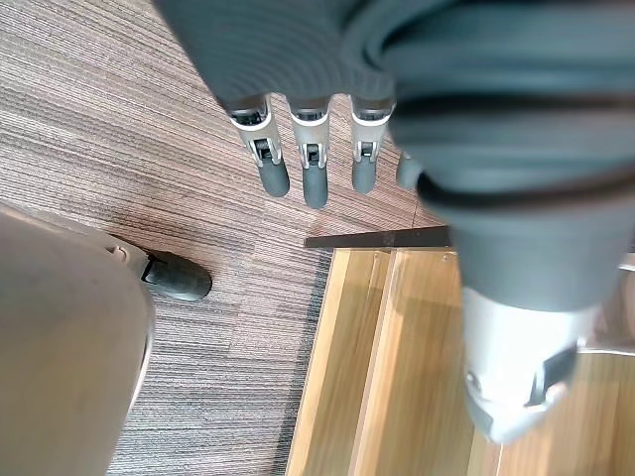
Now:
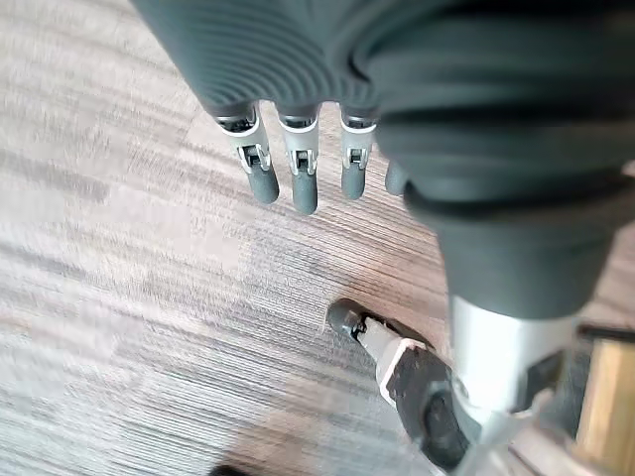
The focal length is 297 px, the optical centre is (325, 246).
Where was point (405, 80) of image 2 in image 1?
on the gripper
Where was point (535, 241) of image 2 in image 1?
on the gripper
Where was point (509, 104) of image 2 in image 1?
on the gripper
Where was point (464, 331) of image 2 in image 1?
on the gripper
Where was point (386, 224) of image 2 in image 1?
[147, 154]
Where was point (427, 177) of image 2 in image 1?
on the gripper
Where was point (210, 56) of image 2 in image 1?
on the gripper
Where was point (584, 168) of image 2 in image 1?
on the gripper
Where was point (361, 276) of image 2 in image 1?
[123, 208]
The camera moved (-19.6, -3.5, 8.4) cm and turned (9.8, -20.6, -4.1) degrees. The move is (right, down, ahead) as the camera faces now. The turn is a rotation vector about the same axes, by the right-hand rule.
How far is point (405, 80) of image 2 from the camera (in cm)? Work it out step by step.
Same point in image 1: it moves with the camera, so can't triangulate
Estimated depth ~ 4.9 cm
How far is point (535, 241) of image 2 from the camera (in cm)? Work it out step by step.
Same point in image 1: it moves with the camera, so can't triangulate
Estimated depth ~ 5.2 cm
